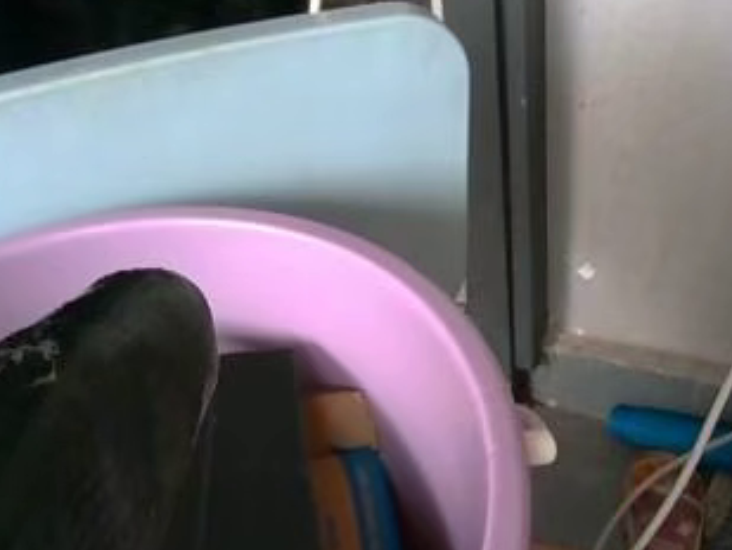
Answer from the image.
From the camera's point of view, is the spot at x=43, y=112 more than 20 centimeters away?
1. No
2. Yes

2. Yes

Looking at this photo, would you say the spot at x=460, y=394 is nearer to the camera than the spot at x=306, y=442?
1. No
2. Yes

2. Yes

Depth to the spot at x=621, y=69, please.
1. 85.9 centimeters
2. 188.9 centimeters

1. 85.9 centimeters

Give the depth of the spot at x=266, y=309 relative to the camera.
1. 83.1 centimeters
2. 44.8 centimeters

2. 44.8 centimeters

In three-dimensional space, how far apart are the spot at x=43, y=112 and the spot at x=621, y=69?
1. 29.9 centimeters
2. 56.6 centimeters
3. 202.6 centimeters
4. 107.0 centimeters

2. 56.6 centimeters

